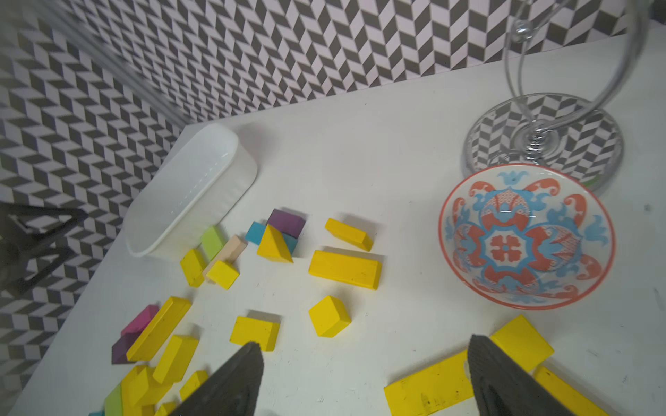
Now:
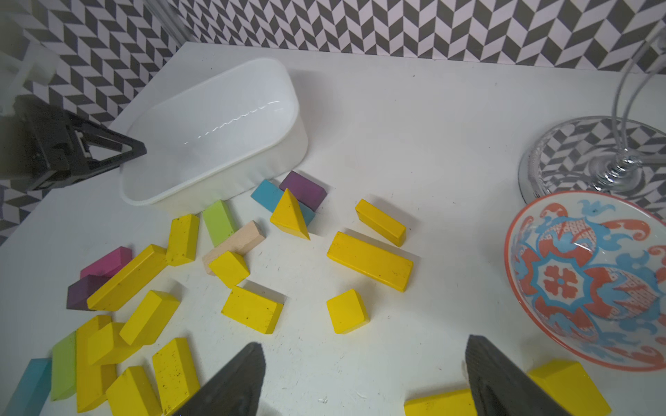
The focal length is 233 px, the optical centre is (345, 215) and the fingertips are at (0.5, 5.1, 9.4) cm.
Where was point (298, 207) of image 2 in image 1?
[281, 238]
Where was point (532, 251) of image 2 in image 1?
[477, 227]
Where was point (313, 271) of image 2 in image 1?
[300, 289]
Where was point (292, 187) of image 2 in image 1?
[275, 222]
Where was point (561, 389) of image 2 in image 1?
[510, 342]
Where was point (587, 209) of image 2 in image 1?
[508, 180]
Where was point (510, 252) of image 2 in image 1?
[446, 234]
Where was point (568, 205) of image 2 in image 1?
[491, 180]
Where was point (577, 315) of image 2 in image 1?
[522, 275]
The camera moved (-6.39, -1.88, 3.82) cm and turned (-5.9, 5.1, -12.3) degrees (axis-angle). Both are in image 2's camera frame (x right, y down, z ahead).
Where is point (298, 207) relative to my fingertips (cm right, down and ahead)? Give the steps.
Match in image 1: (281, 238)
Lens distortion: small
Corrected for the turn = (281, 238) rotated by (5.9, -5.1, 12.3) degrees = (257, 198)
Parallax in x = 257 − 298 = -41 px
Pixels from centre = 257 − 345 = -88 px
Depth = (focal length × move right − pixels from centre × move ahead) ÷ parallax = (233 × (-6.39) − (-88) × 3.82) ÷ (-41) = (-1488.87 − (-336.16)) ÷ (-41) = -1152.71 ÷ (-41) = 28.1 cm
Right of the camera ≈ -5.7 cm
Down from the camera ≈ -0.8 cm
Offset = (right, down, depth) − fingertips = (-5.7, -0.8, 28.1) − (0.5, 5.1, 9.4) = (-6.2, -5.9, 18.7) cm
Between the fingers? no
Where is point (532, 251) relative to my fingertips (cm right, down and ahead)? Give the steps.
Match in image 1: (477, 227)
Lens distortion: small
Corrected for the turn = (477, 227) rotated by (5.9, -5.1, 12.3) degrees = (448, 227)
Parallax in x = 448 − 532 = -84 px
Pixels from centre = 448 − 345 = 103 px
Depth = (focal length × move right − pixels from centre × move ahead) ÷ parallax = (233 × (-6.39) − 103 × 3.82) ÷ (-84) = (-1488.87 − 393.46) ÷ (-84) = -1882.33 ÷ (-84) = 22.4 cm
Right of the camera ≈ 17.9 cm
Down from the camera ≈ 3.2 cm
Offset = (right, down, depth) − fingertips = (17.9, 3.2, 22.4) − (0.5, 5.1, 9.4) = (17.4, -1.9, 13.0) cm
Between the fingers? no
